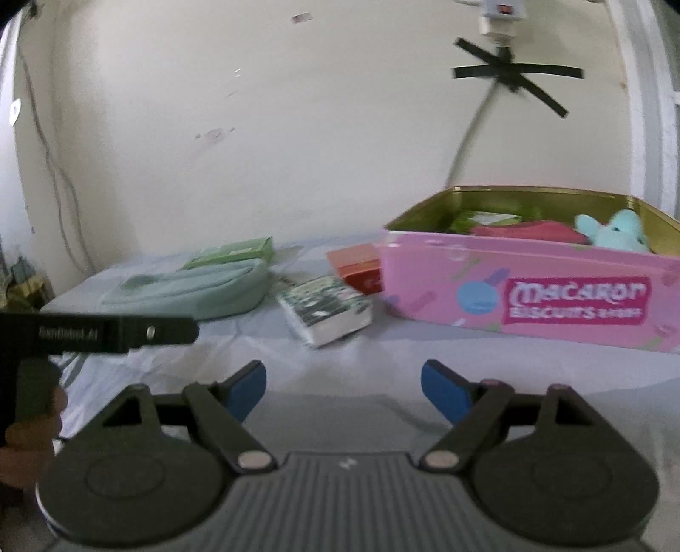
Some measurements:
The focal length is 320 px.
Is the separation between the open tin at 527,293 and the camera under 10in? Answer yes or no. yes
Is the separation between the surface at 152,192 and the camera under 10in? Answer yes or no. no
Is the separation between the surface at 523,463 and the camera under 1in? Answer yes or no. no
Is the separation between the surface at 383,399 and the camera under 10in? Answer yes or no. yes
